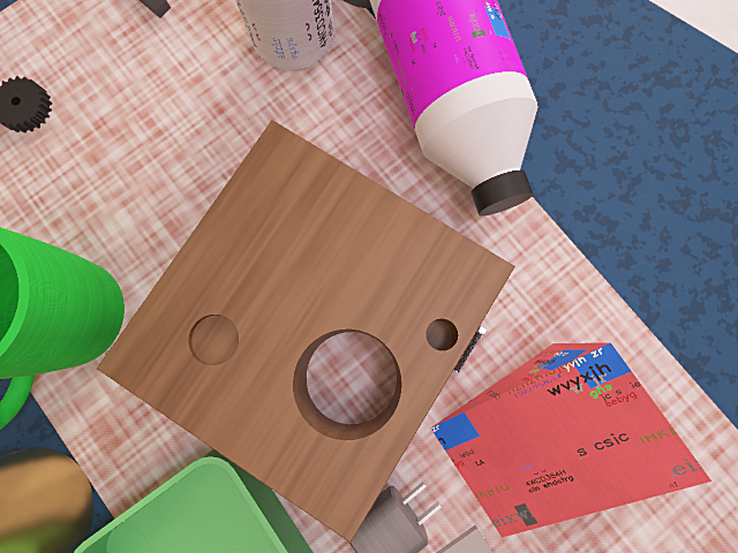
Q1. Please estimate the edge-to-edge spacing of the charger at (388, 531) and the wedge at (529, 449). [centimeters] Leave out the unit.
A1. 2.0

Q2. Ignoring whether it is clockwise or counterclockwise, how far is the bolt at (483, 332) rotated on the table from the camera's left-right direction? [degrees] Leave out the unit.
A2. 57

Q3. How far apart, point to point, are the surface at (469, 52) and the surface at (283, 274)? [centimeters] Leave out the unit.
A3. 14.3

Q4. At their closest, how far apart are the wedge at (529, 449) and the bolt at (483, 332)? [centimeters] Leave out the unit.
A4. 1.7

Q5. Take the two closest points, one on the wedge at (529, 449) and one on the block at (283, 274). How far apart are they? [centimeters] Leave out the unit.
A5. 1.3

